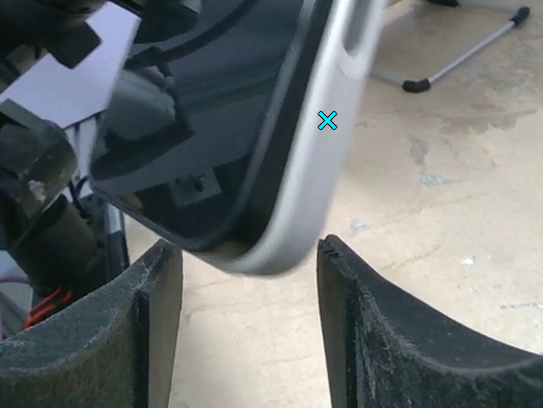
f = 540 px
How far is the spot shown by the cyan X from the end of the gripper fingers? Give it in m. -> ~0.067 m
